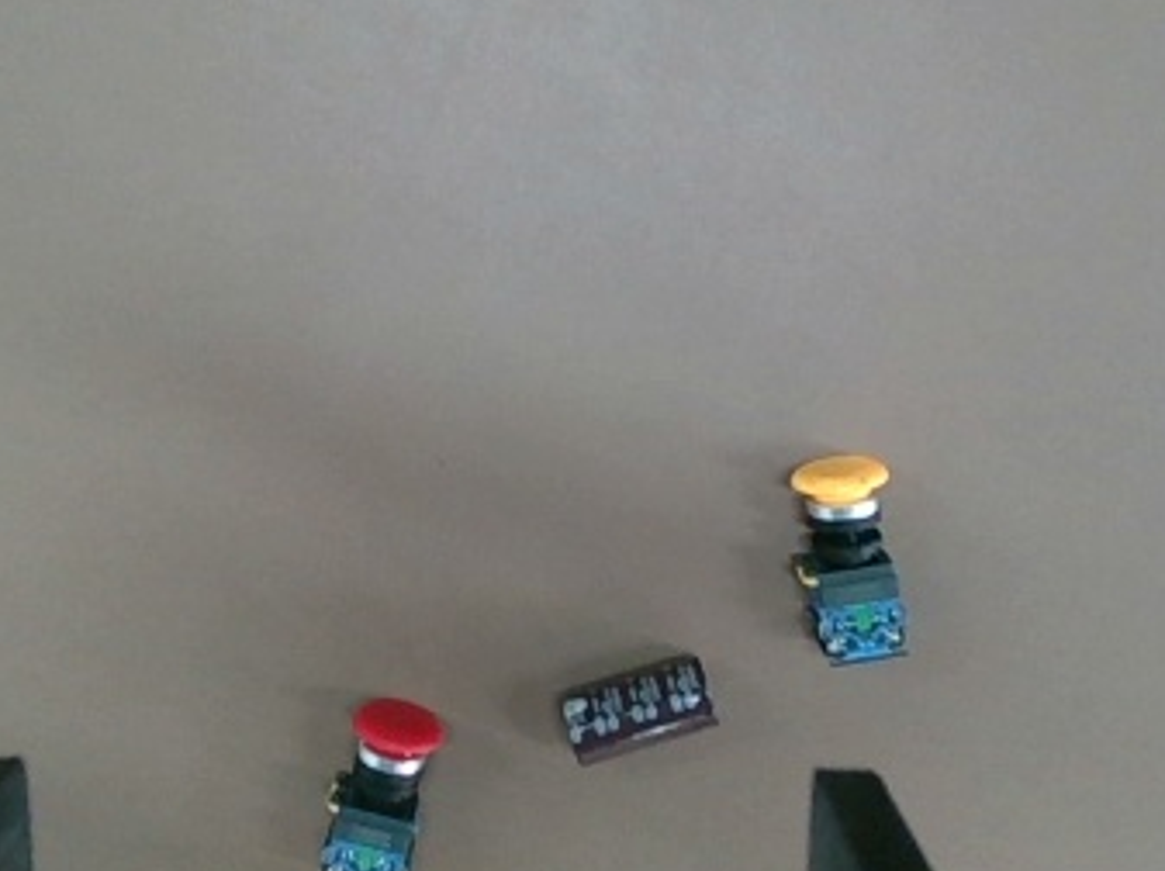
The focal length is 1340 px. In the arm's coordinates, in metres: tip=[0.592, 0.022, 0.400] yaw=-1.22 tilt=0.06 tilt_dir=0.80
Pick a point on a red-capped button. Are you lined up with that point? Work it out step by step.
Red-capped button: at (392, 727)
Spot straight below the gripper: (512, 401)
Error right in the image ≈ -0.050 m
Error up in the image ≈ -0.134 m
Image right, in the arm's axes = (cos(yaw), sin(yaw)) = (cos(-1.22), sin(-1.22)) = (0.344, -0.939)
Image up, in the arm's axes = (-sin(yaw), cos(yaw)) = (0.939, 0.344)
Move = error right · image right + error up · image up = -0.050 · (0.344, -0.939) + (-0.134) · (0.939, 0.344) = (-0.143, 0.001) m
New position = tip + move = (0.592, 0.022) + (-0.143, 0.001) = (0.449, 0.023) m
Length of the move = √((-0.143)² + 0.001²) = 0.143 m
Lined up (within 0.02 m)? 0.143 ≥ 0.02, so no
